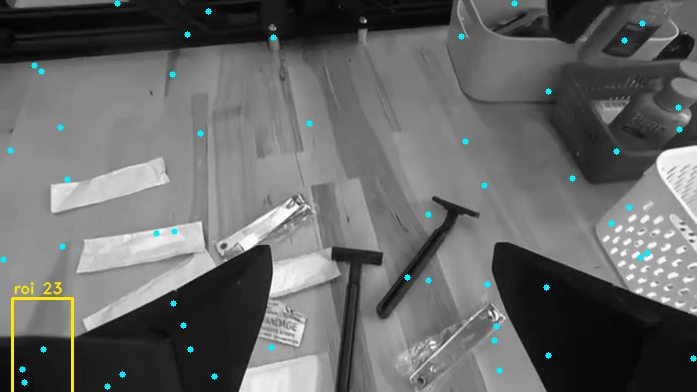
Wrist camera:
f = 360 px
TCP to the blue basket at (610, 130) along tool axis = 0.21 meters
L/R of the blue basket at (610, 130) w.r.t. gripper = right
